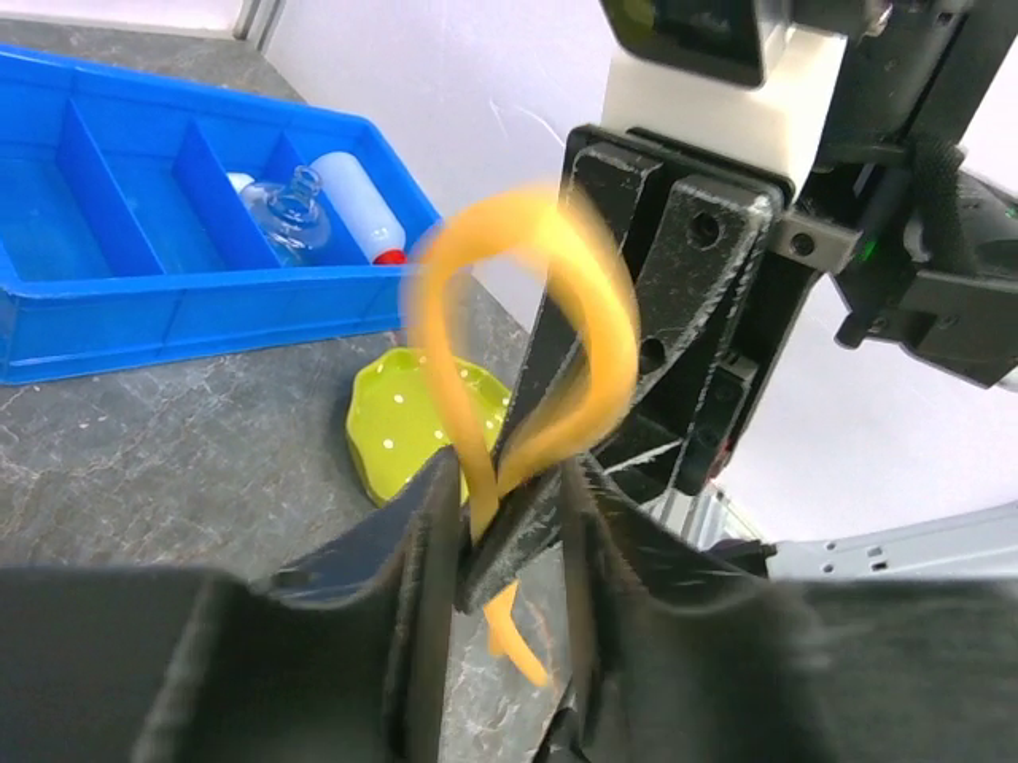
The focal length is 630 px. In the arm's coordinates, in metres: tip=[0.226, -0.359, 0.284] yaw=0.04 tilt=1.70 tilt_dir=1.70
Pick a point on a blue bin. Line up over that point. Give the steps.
Blue bin: at (135, 258)
Going straight down, the gripper lands at: (489, 482)
Gap right in the picture ≈ -0.149 m
Gap up in the picture ≈ 0.255 m
Picture right, in the arm's axes = (cos(yaw), sin(yaw)) = (cos(0.04), sin(0.04)) = (0.999, 0.040)
Picture up, in the arm's axes = (-sin(yaw), cos(yaw)) = (-0.040, 0.999)
Move = gap right · picture right + gap up · picture up = -0.149 · (0.999, 0.040) + 0.255 · (-0.040, 0.999) = (-0.159, 0.249) m
Target = tip + move = (0.226, -0.359) + (-0.159, 0.249) = (0.067, -0.110) m
Distance to move = √((-0.159)² + 0.249²) = 0.295 m
Already lined up (within 0.02 m)? 0.295 ≥ 0.02, so no
